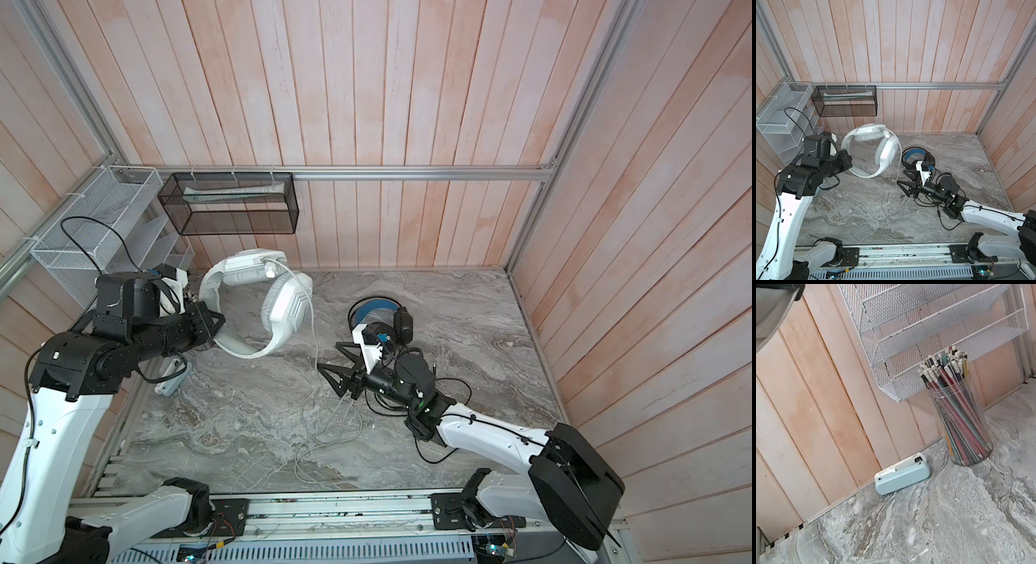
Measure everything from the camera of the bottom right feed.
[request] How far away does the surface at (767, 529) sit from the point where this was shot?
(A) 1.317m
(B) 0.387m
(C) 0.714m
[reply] C
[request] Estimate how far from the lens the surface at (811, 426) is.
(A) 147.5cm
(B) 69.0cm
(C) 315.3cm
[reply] B
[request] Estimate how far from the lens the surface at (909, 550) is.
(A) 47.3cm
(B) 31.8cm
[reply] A
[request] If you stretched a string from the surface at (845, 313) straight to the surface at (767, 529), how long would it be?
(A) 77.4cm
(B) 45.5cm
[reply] B
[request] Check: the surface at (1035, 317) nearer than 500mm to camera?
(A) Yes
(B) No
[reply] B
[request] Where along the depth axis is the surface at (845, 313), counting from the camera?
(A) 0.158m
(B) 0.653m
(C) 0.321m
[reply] B
